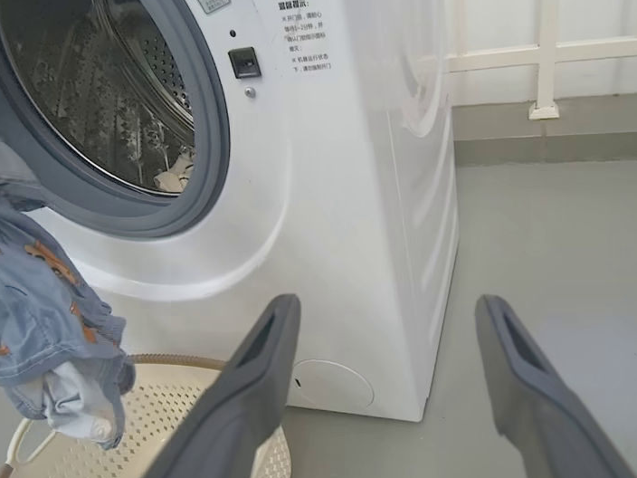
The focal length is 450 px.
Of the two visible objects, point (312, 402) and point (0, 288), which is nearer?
point (0, 288)

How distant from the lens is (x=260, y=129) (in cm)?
36.7

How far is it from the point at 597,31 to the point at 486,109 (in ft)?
0.992

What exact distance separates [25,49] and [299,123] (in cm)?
38.9

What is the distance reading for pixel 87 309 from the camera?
0.365 m

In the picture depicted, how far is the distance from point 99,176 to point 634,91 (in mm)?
1164

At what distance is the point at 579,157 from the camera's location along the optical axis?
3.120ft

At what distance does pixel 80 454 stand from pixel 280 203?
0.406m

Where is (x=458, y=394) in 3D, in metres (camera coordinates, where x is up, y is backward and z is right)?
(-0.198, -0.553, 0.177)

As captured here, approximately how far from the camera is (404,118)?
1.312 feet

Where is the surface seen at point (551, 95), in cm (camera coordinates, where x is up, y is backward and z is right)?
(33.1, -96.5, 53.4)

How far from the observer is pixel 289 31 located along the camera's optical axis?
0.293 metres

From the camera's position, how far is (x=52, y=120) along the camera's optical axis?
0.546 metres

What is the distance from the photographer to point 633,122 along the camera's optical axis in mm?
911

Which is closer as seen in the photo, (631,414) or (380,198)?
(380,198)

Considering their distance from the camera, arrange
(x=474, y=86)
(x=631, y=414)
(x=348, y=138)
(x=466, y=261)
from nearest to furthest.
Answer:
(x=348, y=138)
(x=631, y=414)
(x=466, y=261)
(x=474, y=86)

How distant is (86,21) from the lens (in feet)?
2.150
